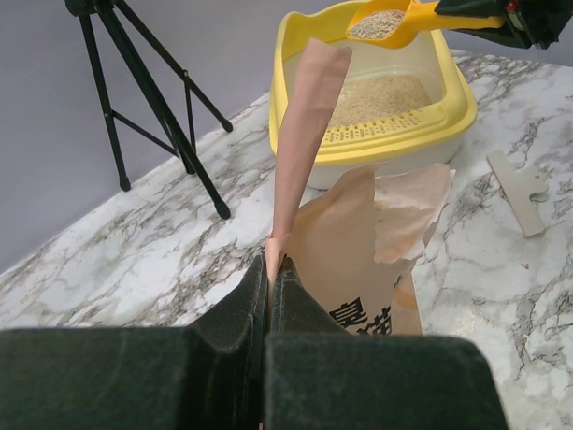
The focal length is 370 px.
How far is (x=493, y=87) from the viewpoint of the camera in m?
0.62

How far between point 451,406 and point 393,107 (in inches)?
25.95

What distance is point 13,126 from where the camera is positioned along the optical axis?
1.778ft

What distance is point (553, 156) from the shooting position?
18.97 inches

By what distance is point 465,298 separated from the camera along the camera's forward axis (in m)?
0.38

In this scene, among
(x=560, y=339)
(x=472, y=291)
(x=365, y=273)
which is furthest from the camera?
(x=472, y=291)

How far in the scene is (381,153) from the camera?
44.8 centimetres

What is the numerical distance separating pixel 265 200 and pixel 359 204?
0.41 m

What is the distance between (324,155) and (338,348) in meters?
0.45

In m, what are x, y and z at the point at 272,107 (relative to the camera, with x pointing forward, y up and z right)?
(0.563, 0.165, -0.021)

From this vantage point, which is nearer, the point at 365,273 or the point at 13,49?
the point at 365,273

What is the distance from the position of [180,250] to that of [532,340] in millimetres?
440

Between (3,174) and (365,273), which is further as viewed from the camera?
(3,174)

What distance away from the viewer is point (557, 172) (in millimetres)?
462

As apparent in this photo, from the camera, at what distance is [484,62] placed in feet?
2.25

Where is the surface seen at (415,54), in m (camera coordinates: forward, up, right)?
(0.672, 0.296, 0.239)

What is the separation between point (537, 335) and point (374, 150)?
259 millimetres

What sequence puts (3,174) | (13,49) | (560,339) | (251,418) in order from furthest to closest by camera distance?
1. (3,174)
2. (13,49)
3. (560,339)
4. (251,418)

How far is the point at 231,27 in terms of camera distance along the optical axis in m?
0.69

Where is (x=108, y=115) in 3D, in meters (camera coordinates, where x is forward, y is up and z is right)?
(0.565, 0.153, -0.273)

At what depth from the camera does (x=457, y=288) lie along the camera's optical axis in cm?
39.1

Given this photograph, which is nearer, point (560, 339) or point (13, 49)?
point (560, 339)

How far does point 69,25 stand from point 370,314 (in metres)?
0.59
